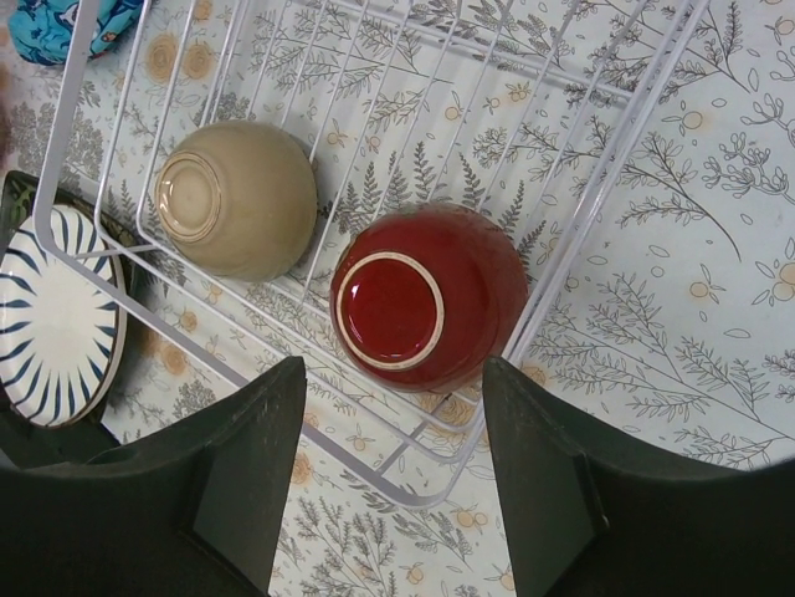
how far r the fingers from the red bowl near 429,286 Approx. 9.1 cm.
